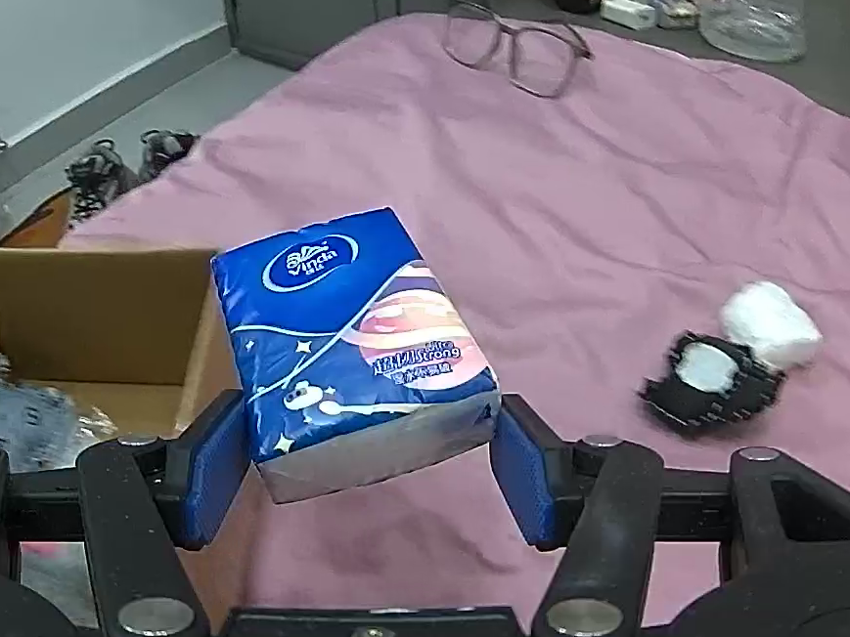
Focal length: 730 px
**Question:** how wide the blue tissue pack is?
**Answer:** 4.4 cm

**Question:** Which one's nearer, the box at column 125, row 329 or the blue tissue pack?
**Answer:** the blue tissue pack

